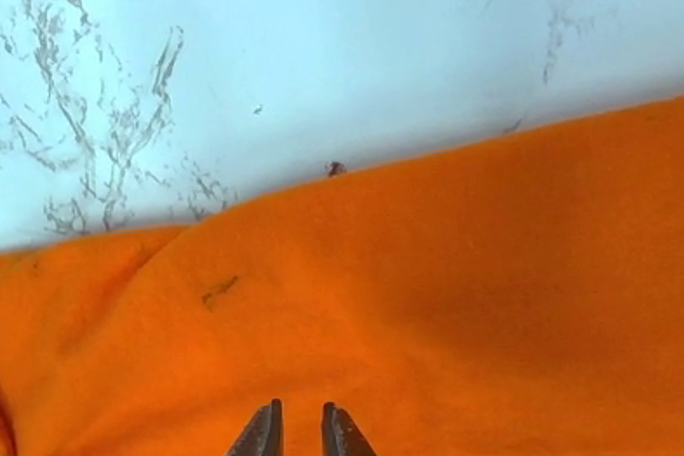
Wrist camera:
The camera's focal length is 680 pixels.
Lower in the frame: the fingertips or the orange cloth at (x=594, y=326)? the fingertips
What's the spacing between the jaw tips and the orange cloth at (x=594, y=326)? 74 millimetres
